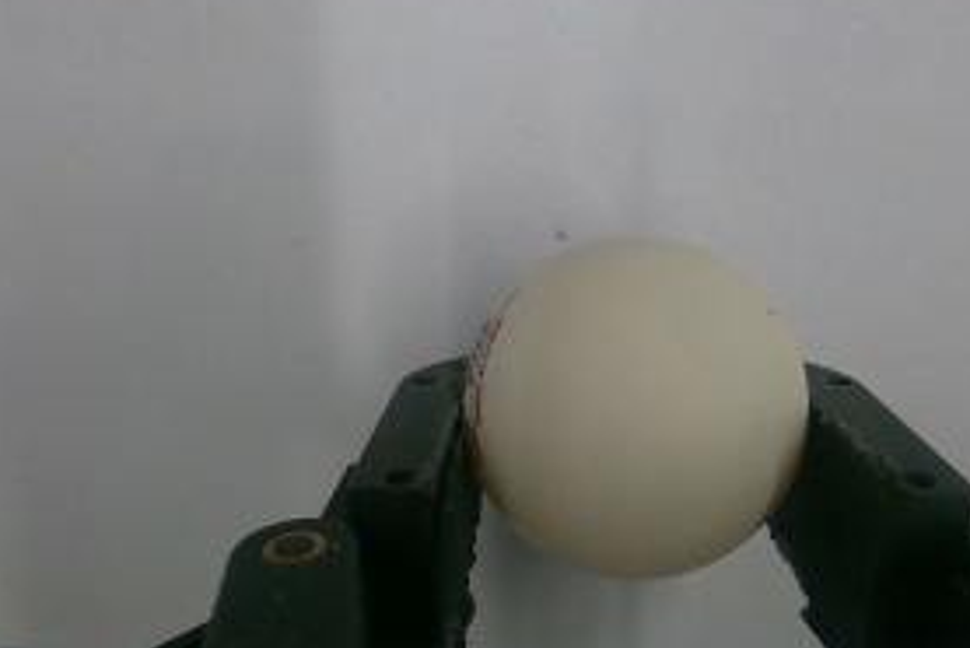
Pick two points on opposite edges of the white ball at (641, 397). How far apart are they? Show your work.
Physical size: about 3.4 cm
Opposite edges: (576, 561), (700, 249)
Size in pixels = sqrt((700 - 576)^2 + (561 - 249)^2) = 336 px
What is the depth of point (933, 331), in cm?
13.0
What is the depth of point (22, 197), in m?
0.12
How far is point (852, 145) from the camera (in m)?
0.12
